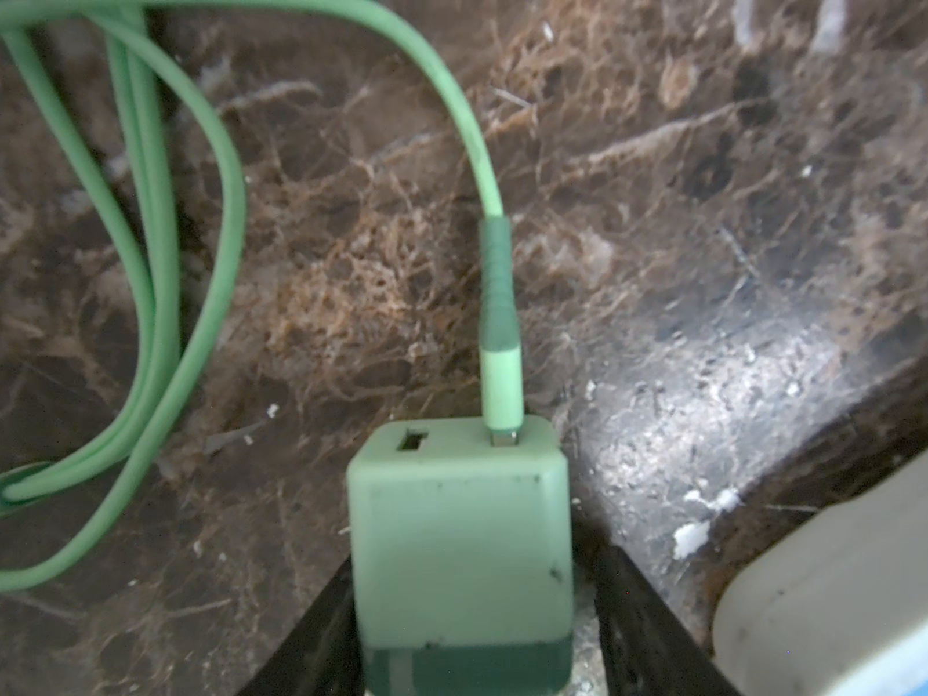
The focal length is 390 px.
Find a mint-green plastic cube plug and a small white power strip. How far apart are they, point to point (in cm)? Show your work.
Mint-green plastic cube plug: at (458, 508), depth ≈ 6.7 cm
Small white power strip: at (895, 600), depth ≈ 7.3 cm
Difference in the image plane ≈ 8.4 cm
Depth difference = 7.3 − 6.7 = 0.6 cm
Total distance = √(difference in the image plane² + depth difference²) = √(8.4² + 0.6²) = 8.4 cm
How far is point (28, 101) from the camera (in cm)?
8.1
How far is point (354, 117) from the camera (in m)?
0.081
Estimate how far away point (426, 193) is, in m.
0.083
